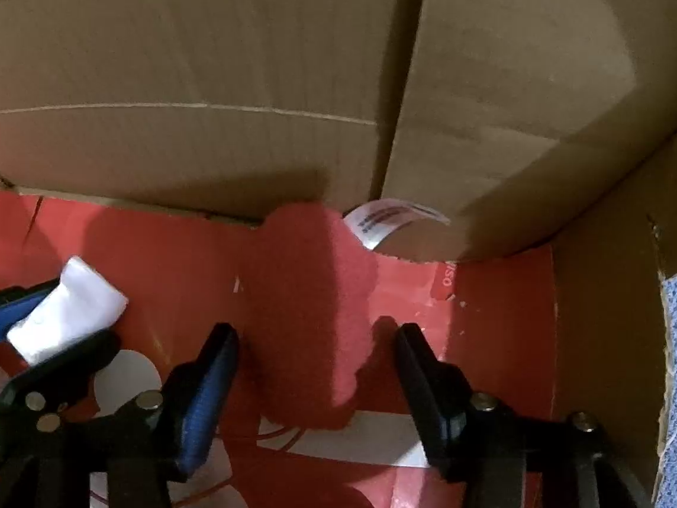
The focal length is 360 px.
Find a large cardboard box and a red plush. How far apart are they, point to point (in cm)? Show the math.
Large cardboard box: at (489, 27), depth ≈ 4.8 cm
Red plush: at (308, 276), depth ≈ 10.4 cm
Offset in the image plane ≈ 5.5 cm
Depth offset = 10.4 - 4.8 = 5.6 cm
Total distance = sqrt(offset in the image plane^2 + depth offset^2) = sqrt(5.5^2 + 5.6^2) = 7.8 cm
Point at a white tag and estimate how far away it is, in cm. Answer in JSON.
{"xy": [374, 219], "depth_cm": 11.0}
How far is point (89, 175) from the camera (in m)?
0.13
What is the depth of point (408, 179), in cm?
9.3
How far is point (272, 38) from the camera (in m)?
0.06
